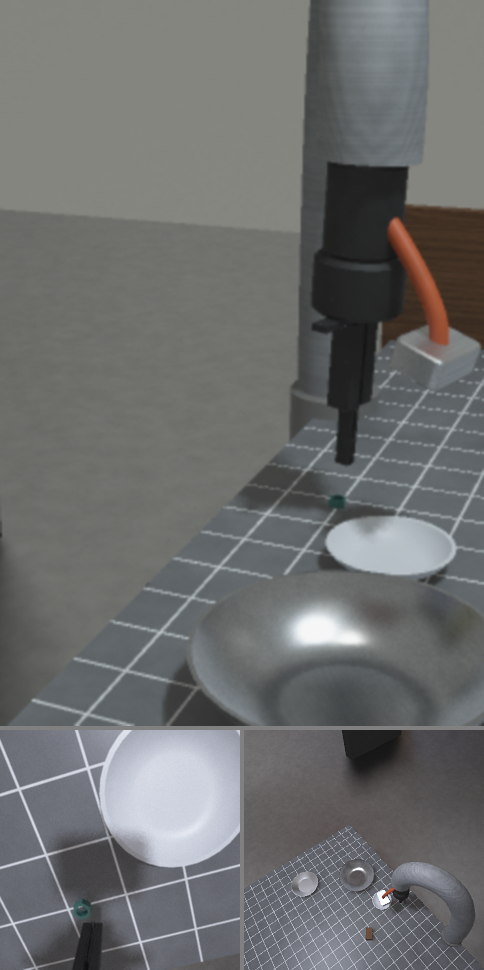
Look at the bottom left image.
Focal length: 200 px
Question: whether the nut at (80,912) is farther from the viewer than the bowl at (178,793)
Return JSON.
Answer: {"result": true}

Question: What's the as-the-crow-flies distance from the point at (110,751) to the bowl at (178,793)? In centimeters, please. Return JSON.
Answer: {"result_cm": 5.2}

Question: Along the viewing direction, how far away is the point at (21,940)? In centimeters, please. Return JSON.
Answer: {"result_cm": 16.5}

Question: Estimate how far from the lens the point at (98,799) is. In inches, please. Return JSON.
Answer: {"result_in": 5.2}

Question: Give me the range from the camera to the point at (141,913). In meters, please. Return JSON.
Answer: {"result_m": 0.161}

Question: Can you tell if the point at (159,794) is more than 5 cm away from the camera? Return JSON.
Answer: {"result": true}

